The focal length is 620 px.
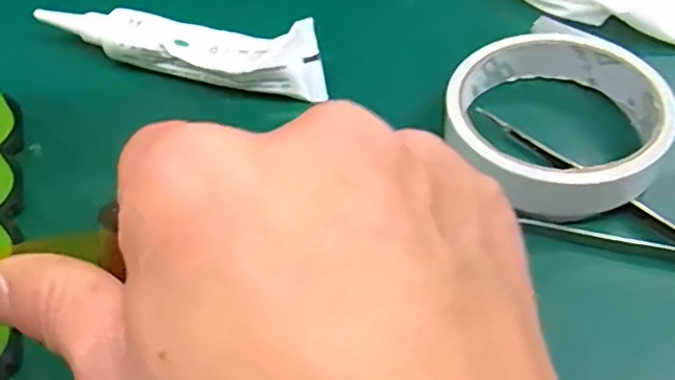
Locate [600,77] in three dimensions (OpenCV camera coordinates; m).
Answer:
(0.121, -0.051, 0.286)

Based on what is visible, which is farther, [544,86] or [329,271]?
[544,86]

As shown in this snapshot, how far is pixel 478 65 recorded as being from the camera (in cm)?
27.8

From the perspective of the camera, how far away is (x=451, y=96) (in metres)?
0.265

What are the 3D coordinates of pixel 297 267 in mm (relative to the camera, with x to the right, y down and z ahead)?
(-6, 12, 96)

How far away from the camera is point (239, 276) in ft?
0.311

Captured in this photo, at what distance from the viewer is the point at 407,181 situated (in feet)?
0.363

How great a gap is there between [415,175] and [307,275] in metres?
0.030

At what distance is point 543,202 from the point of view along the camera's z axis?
0.824 ft

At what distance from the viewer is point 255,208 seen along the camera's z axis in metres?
0.098

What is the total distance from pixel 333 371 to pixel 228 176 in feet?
0.111

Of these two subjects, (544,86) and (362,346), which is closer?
(362,346)

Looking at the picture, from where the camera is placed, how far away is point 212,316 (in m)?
0.095

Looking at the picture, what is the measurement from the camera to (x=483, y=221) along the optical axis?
0.411 feet

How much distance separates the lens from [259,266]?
9.5 cm

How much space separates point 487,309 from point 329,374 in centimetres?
3.6

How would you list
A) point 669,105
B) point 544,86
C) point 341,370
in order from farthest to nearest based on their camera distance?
point 544,86, point 669,105, point 341,370

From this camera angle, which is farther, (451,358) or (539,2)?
(539,2)

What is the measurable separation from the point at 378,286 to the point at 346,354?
12mm

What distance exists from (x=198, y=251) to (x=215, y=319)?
0.035 feet

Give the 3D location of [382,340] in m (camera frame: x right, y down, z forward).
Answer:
(0.007, 0.023, 0.096)

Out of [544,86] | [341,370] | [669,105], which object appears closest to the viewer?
[341,370]
